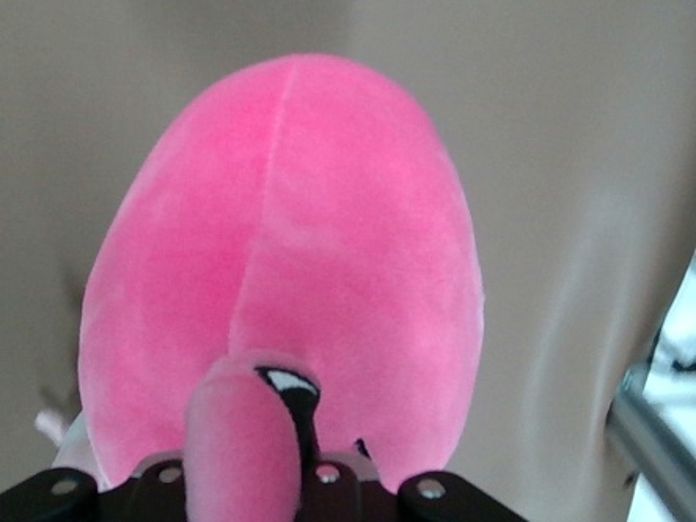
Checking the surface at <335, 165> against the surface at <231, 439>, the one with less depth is the surface at <231, 439>.
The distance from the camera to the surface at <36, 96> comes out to 42.9 cm.
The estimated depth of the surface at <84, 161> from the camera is 45.5 cm.
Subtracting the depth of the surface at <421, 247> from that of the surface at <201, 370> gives -3.2 cm.
